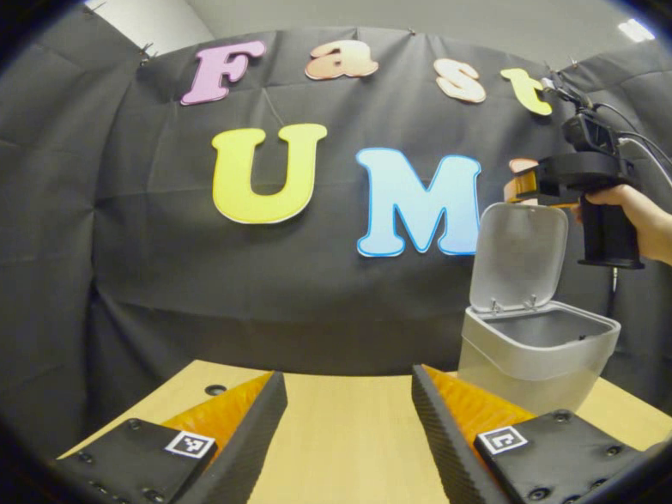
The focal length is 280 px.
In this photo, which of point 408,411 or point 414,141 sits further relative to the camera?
point 414,141

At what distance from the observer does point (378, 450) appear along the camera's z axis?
15.50 inches

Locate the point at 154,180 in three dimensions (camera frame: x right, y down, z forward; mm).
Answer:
(-592, -262, 723)

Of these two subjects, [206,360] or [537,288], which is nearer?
[537,288]

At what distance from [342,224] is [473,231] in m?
0.39

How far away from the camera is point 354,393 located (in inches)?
24.59

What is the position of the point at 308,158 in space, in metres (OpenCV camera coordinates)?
(-0.079, -0.299, 0.730)

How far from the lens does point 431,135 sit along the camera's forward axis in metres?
0.75

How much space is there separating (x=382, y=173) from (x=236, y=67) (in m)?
0.72

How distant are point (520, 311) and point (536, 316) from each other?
1.52 inches

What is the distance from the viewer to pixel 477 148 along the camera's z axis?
76.5 centimetres

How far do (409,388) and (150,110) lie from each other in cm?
135.3

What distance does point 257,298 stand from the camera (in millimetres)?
723

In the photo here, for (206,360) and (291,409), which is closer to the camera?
(291,409)

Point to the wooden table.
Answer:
(346, 469)

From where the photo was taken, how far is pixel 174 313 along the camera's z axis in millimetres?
728

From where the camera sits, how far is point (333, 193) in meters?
0.73

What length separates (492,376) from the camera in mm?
305
